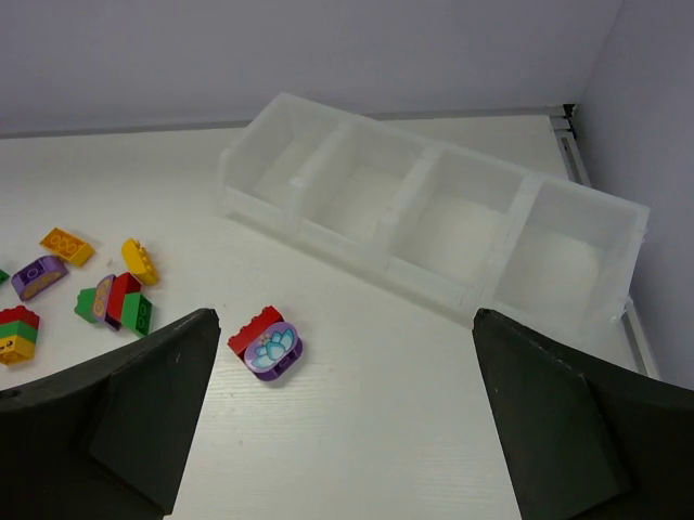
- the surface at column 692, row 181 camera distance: 16.8 in
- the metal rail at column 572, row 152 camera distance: 24.1 in
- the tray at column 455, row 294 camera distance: 17.8 in
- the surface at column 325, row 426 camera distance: 17.0 in
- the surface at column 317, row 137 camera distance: 24.4 in
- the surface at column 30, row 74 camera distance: 25.8 in
